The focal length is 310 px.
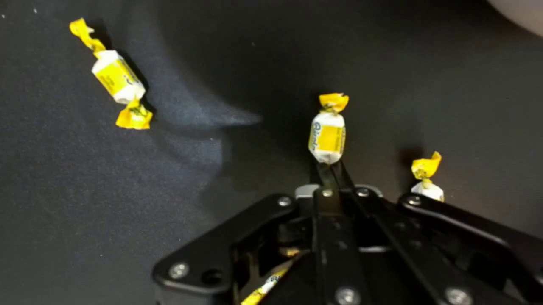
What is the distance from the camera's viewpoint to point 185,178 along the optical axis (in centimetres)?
18.4

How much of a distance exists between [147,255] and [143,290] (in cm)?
13.4

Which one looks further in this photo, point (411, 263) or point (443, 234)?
point (443, 234)

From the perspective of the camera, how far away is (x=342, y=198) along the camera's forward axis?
0.429 ft

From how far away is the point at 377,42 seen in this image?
0.537ft

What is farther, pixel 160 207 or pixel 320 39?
pixel 160 207

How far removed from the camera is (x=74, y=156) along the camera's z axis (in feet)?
0.58

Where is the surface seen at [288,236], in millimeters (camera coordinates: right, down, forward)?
(6, 33, 123)

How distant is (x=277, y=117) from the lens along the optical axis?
6.86 inches

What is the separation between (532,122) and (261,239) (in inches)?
7.05

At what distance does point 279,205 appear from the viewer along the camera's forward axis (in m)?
0.12

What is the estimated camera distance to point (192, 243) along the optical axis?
0.317ft

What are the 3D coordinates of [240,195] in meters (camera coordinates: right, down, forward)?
(-0.020, 0.026, 0.189)

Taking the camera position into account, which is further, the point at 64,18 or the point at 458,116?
the point at 458,116

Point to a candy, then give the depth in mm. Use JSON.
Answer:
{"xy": [327, 137], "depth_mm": 158}

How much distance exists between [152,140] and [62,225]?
0.08 meters

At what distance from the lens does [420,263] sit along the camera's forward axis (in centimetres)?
8.0

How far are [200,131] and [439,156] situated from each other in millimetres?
135
